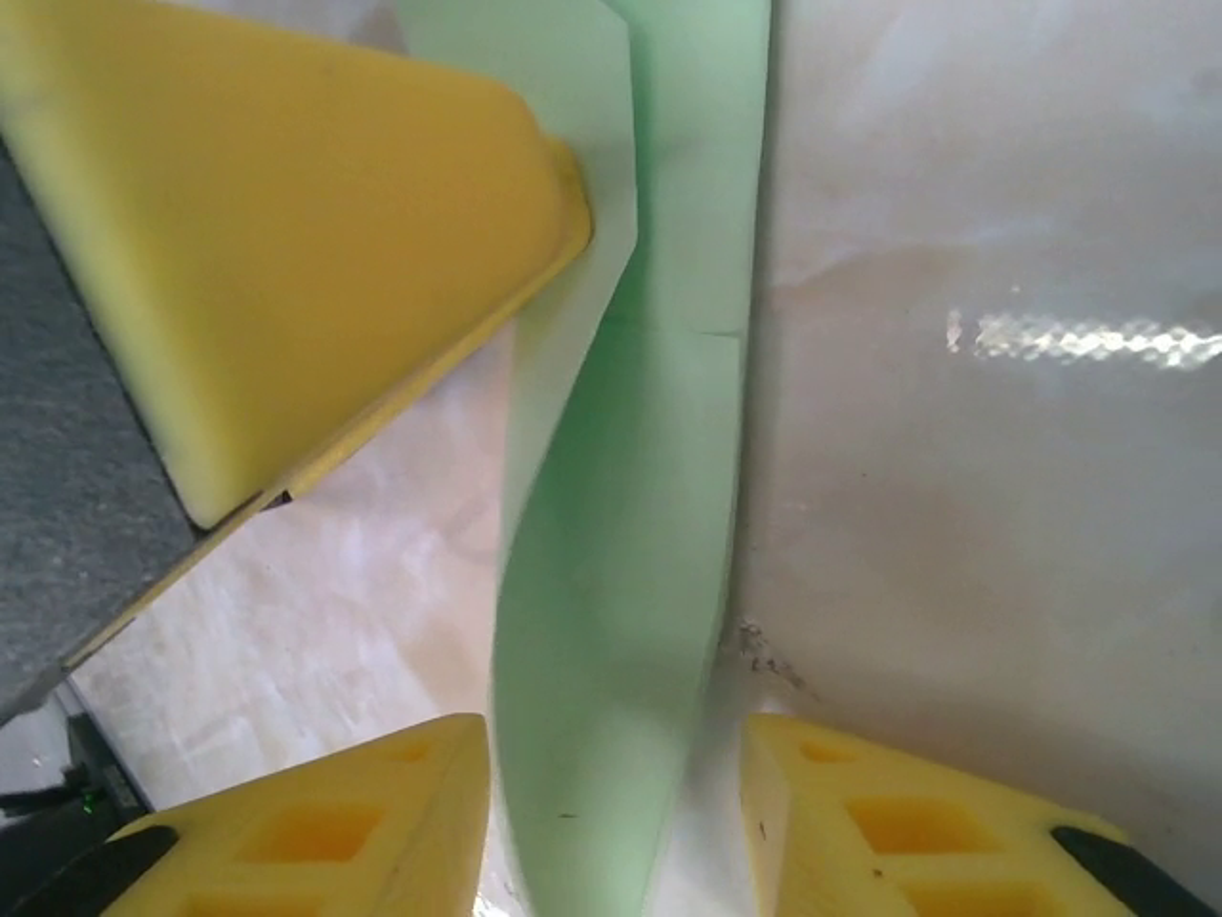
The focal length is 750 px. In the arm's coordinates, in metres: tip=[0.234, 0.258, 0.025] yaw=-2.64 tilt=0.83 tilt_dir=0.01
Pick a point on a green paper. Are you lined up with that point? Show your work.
Green paper: at (558, 52)
Going straight down, the gripper lands at: (687, 715)
Gap right in the picture: about -0.019 m
Gap up in the picture: about 0.092 m
Picture right, in the arm's axes = (cos(yaw), sin(yaw)) = (cos(-2.64), sin(-2.64)) = (-0.877, -0.481)
Picture up, in the arm's axes = (-sin(yaw), cos(yaw)) = (0.481, -0.877)
Move = gap right * picture right + gap up * picture up = -0.019 * (-0.877, -0.481) + 0.092 * (0.481, -0.877) = (0.061, -0.072) m
Goal = tip + move = (0.234, 0.258) + (0.061, -0.072) = (0.295, 0.186) m
Length of the move = sqrt(0.061^2 + (-0.072)^2) = 0.094 m
Lined up (within 0.02 m)? 0.094 >= 0.02, so no
